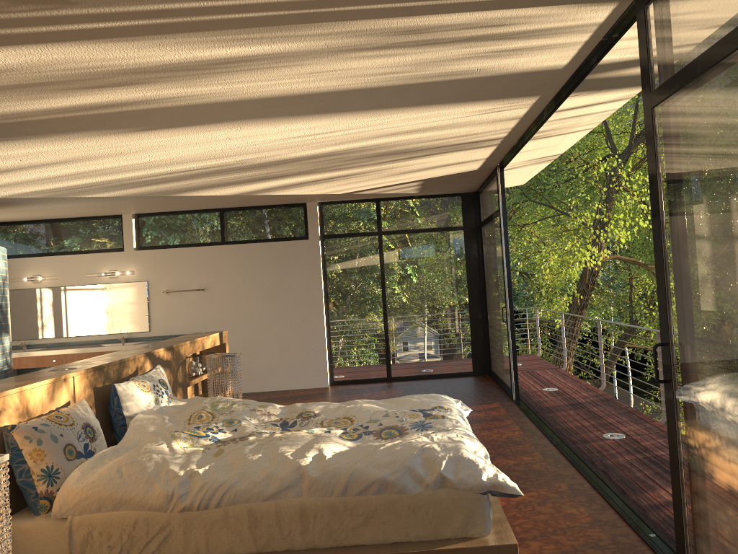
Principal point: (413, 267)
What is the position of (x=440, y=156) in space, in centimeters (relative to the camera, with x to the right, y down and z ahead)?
(23, -95, 545)

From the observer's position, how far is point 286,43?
7.86 feet

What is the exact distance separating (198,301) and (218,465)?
19.9 ft

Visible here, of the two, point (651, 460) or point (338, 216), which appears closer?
point (651, 460)

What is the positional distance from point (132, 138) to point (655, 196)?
8.04ft

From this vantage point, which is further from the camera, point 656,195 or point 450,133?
point 450,133

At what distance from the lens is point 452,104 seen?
382 centimetres

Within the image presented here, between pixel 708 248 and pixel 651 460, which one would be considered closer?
pixel 708 248

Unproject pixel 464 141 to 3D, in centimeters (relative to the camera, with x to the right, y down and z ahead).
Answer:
(40, -100, 502)

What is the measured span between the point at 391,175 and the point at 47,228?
542cm

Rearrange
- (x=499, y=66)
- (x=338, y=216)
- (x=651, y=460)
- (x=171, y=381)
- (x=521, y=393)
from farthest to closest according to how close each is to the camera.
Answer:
(x=338, y=216)
(x=521, y=393)
(x=171, y=381)
(x=651, y=460)
(x=499, y=66)

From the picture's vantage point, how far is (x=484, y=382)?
26.3 ft

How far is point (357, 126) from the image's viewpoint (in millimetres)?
3840

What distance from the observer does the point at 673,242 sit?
2548 millimetres

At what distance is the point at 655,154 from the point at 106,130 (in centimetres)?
243

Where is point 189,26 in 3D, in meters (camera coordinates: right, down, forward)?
(-0.73, -0.79, 2.08)

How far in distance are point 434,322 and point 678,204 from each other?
20.6 ft

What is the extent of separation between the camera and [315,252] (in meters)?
8.51

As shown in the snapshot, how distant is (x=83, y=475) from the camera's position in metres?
2.70

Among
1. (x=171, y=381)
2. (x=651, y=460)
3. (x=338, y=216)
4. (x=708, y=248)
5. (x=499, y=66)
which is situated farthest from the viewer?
(x=338, y=216)

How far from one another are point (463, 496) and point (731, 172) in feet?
5.20

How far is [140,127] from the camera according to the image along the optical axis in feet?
9.75

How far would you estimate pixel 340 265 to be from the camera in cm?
862
